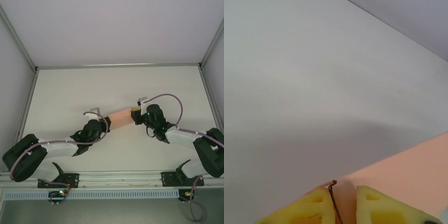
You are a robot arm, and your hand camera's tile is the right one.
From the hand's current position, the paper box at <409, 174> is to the right.
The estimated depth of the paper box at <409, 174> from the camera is 11.7 centimeters.
